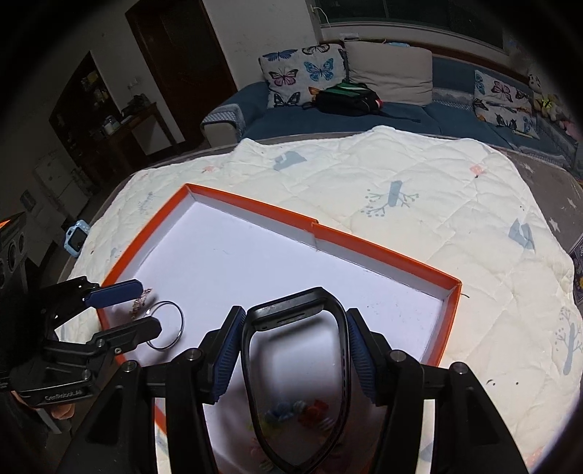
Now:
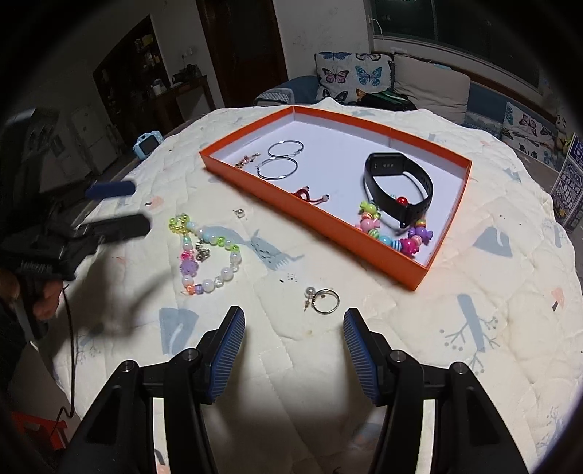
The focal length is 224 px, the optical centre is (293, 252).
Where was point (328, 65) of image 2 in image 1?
[274, 68]
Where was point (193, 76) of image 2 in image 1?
[141, 106]
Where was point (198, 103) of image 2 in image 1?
[154, 131]
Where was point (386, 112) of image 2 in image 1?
[325, 146]
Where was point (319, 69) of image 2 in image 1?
[265, 73]
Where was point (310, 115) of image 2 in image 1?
[208, 196]
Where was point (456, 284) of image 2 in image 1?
out of view
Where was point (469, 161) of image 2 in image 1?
[457, 281]
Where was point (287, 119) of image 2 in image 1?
[185, 204]
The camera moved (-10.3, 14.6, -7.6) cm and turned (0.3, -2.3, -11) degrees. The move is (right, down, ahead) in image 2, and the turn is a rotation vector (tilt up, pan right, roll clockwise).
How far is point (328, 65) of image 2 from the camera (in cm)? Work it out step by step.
In image 1: (274, 68)
Lens distortion: too large to triangulate
Estimated depth ≈ 126.7 cm
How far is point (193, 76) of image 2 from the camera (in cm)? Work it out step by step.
In image 1: (141, 106)
Lens distortion: too large to triangulate
Estimated depth ≈ 170.7 cm
